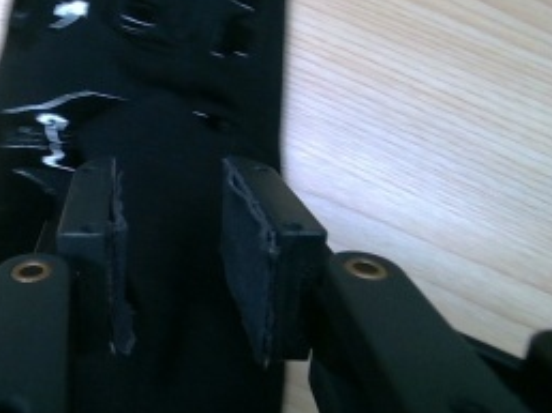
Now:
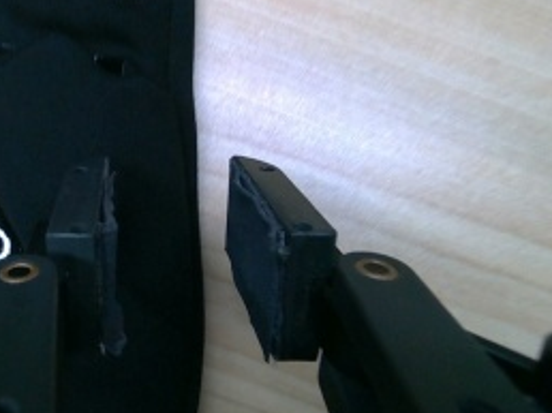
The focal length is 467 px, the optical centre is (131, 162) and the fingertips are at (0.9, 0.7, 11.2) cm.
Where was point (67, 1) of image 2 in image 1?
[174, 63]
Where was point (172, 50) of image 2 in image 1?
[265, 112]
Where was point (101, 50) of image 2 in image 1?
[205, 109]
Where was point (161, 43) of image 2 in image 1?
[256, 106]
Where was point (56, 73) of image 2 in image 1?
[162, 126]
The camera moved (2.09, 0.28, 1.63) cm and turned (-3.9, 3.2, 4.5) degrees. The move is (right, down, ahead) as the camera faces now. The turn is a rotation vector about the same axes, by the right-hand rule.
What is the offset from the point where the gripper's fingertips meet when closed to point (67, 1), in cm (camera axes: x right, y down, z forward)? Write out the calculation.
Match in image 1: (174, 63)
Lens distortion: small
Corrected for the turn = (174, 63) rotated by (3.9, -3.2, -4.5) degrees = (139, 28)
Shift in x = 139 − 67 = 72 px
Pixels from centre = 139 − 131 = 8 px
Depth = (focal length × move right − pixels from centre × move ahead) / shift = (467 × 2.09 − 8 × 1.63) / 72 = (976.03 − 13.04) / 72 = 962.99 / 72 = 13.4 cm
Right of the camera = (x − centre x) × depth / focal length = (67 − 131) × 13.4 / 467 = -1.8 cm
Down from the camera = (y − centre y) × depth / focal length = (1 − 162) × 13.4 / 467 = -4.6 cm
Offset = (right, down, depth) − fingertips = (-1.8, -4.6, 13.4) − (0.9, 0.7, 11.2) = (-2.7, -5.3, 2.2) cm
Is that point where the fingertips would close? no
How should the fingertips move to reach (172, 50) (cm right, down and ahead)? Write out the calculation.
Match in image 1: (265, 112)
Lens distortion: small
Corrected for the turn = (265, 112) rotated by (3.9, -3.2, -4.5) degrees = (233, 71)
Shift in x = 233 − 172 = 61 px
Pixels from centre = 233 − 131 = 102 px
Depth = (focal length × move right − pixels from centre × move ahead) / shift = (467 × 2.09 − 102 × 1.63) / 61 = (976.03 − 166.26) / 61 = 809.77 / 61 = 13.3 cm
Right of the camera = (x − centre x) × depth / focal length = (172 − 131) × 13.3 / 467 = 1.2 cm
Down from the camera = (y − centre y) × depth / focal length = (50 − 162) × 13.3 / 467 = -3.2 cm
Offset = (right, down, depth) − fingertips = (1.2, -3.2, 13.3) − (0.9, 0.7, 11.2) = (0.3, -3.9, 2.1) cm
Is that point where the fingertips would close? no
